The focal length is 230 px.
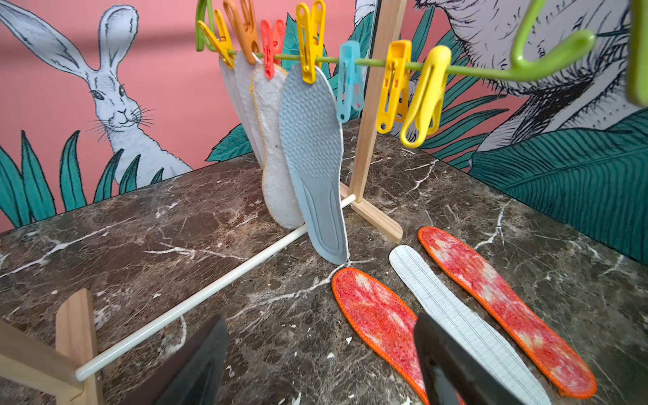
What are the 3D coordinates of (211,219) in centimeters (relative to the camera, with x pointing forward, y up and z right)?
(41.2, -4.0, -19.3)

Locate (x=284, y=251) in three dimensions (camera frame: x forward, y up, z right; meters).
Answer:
(0.369, -0.084, -0.054)

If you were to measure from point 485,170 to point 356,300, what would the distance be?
51.2 cm

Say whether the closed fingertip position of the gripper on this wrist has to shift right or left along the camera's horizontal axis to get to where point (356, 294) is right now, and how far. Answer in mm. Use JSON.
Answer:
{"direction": "right", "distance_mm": 52}

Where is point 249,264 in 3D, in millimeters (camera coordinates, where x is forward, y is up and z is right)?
(324, -91, -97)

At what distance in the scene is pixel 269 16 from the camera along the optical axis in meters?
0.494

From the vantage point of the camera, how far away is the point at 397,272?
13.65 inches

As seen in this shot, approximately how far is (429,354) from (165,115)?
0.560 meters

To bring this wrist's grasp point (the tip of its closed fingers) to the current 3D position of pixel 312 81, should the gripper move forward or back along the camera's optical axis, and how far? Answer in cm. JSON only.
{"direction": "forward", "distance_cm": 11.6}

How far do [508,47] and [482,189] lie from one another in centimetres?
27.7

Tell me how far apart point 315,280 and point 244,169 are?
12.10 inches

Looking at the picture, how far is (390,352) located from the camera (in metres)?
0.263

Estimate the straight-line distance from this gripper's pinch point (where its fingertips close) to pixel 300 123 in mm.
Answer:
196

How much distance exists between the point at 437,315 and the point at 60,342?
1.472ft

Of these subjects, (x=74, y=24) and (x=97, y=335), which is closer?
(x=97, y=335)

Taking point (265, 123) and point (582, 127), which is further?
point (582, 127)

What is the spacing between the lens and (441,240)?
38.7 cm

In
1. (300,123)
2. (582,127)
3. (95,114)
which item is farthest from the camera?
(582,127)

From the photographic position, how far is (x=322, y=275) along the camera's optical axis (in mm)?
339

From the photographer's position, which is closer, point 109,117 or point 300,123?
point 300,123

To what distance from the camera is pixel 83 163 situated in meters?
0.419

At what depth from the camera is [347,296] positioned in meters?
0.309

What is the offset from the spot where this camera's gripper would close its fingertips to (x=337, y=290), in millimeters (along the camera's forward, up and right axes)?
(220, -71, 27)

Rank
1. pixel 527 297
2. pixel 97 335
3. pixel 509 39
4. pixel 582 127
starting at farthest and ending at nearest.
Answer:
pixel 509 39 > pixel 582 127 > pixel 527 297 > pixel 97 335

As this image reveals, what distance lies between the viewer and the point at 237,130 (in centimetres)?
57.3

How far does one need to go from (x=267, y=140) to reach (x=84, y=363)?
0.301 m

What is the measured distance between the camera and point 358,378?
0.818 feet
